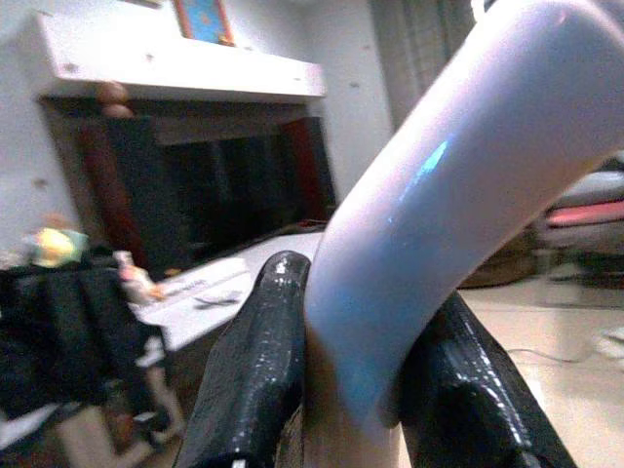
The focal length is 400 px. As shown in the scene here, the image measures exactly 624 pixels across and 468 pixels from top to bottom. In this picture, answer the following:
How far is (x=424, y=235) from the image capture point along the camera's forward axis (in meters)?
0.059

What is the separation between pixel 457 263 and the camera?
6.0 cm

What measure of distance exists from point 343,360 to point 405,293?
0.050 ft

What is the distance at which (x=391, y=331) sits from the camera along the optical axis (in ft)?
0.203

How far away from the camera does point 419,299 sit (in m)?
0.061

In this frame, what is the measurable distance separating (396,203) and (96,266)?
846mm

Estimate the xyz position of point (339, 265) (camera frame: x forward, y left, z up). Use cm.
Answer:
(6.4, -0.4, -0.6)

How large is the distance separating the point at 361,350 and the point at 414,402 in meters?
0.012

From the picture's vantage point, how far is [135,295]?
0.841 m

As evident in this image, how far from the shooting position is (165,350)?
33.09 inches

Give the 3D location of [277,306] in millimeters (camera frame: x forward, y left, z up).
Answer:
(63, 6, -12)

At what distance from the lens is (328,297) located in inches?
2.52

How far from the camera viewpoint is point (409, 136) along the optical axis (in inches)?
2.49

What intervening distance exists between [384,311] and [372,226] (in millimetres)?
13
